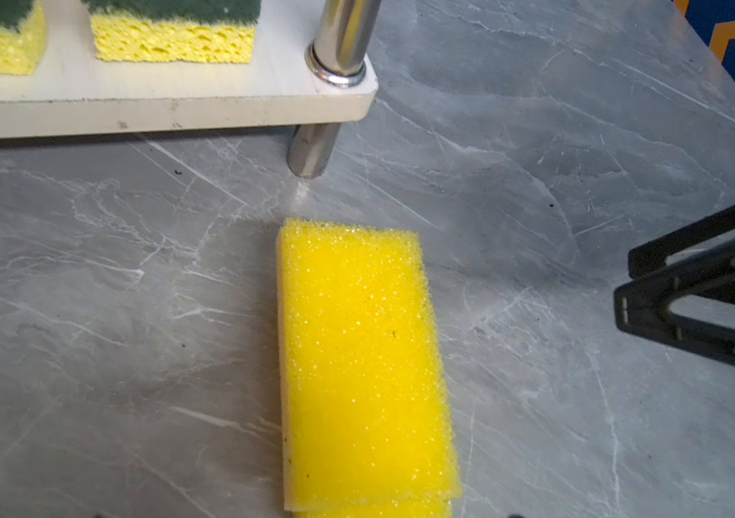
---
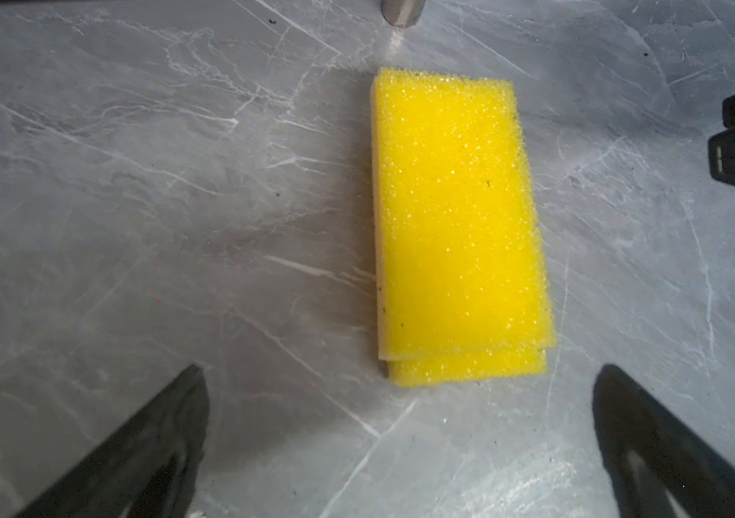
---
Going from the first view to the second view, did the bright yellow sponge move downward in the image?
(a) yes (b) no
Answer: (b)
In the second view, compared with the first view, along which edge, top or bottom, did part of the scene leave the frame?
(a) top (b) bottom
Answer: (a)
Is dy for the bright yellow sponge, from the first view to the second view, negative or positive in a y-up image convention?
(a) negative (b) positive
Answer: (b)
